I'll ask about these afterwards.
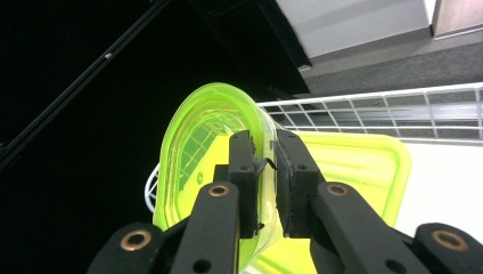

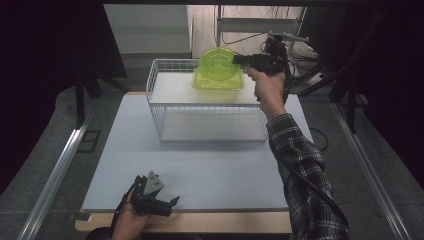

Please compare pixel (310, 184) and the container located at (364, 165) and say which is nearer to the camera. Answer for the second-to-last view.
pixel (310, 184)

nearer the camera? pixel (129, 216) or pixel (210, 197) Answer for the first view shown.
pixel (210, 197)

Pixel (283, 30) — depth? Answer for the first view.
1721 mm

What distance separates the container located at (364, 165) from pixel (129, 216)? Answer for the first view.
1165 mm

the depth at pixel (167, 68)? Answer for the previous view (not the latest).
1195 mm

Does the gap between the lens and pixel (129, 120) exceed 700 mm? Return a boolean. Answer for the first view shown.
true

